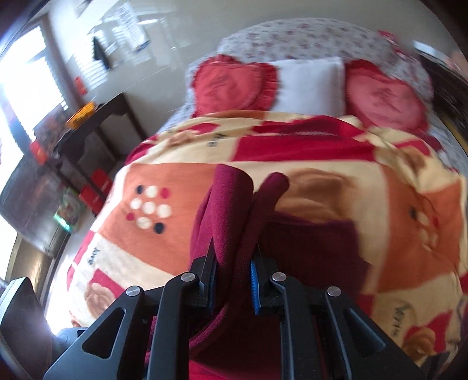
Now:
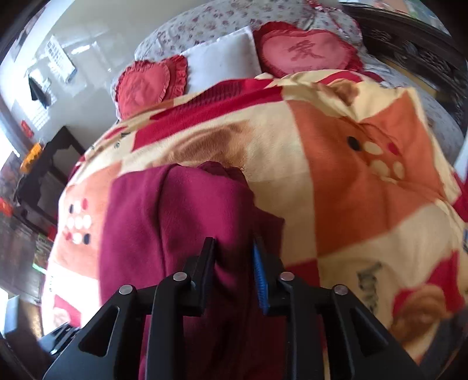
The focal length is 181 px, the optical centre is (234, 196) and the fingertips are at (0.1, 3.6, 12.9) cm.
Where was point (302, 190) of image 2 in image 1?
[381, 247]
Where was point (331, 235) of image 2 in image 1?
[388, 280]
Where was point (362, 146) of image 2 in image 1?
[417, 216]
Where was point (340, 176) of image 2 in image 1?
[405, 242]
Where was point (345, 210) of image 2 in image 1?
[400, 266]
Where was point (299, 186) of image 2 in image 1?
[380, 243]
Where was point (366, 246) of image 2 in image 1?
[404, 292]
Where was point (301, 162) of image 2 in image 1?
[385, 227]
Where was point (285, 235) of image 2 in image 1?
[364, 275]
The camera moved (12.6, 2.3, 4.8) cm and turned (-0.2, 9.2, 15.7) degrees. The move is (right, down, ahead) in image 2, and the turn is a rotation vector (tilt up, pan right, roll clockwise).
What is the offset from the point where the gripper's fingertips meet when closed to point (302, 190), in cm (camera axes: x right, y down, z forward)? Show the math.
Same point in image 1: (381, 247)
Lens distortion: too large to triangulate
Depth ≈ 18.0 cm
Right of the camera ≈ 7.0 cm
Down from the camera ≈ -0.6 cm
From the fingertips = (right, down, depth) - fingertips = (7.0, -0.6, 18.0) - (0.1, 3.6, 12.9) = (6.9, -4.2, 5.1) cm
Between the fingers? no
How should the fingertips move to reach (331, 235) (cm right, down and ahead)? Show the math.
Same point in image 1: (388, 280)
Lens distortion: too large to triangulate
Depth ≈ 16.0 cm
Right of the camera ≈ 9.7 cm
Down from the camera ≈ 3.9 cm
From the fingertips = (right, down, depth) - fingertips = (9.7, 3.9, 16.0) - (0.1, 3.6, 12.9) = (9.6, 0.3, 3.1) cm
Between the fingers? no
